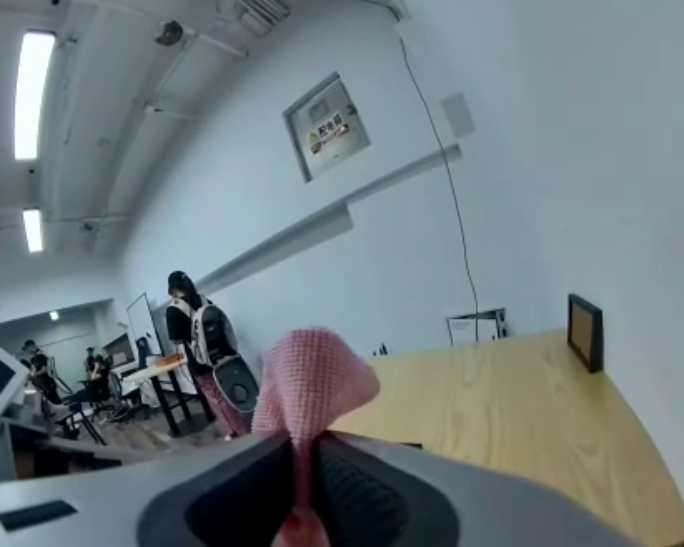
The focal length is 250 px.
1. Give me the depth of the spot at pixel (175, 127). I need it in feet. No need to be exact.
About 7 feet
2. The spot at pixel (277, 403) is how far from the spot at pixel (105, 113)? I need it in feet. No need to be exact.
About 11 feet
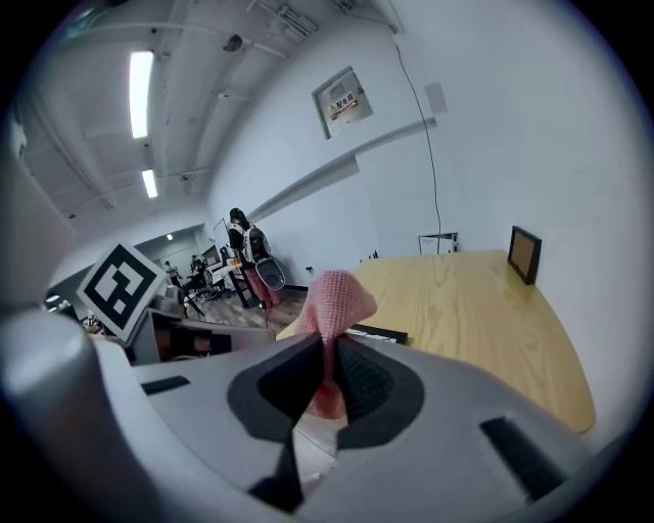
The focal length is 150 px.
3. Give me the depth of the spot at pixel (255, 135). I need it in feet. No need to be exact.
About 6 feet
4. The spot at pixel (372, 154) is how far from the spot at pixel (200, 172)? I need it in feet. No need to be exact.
About 15 feet
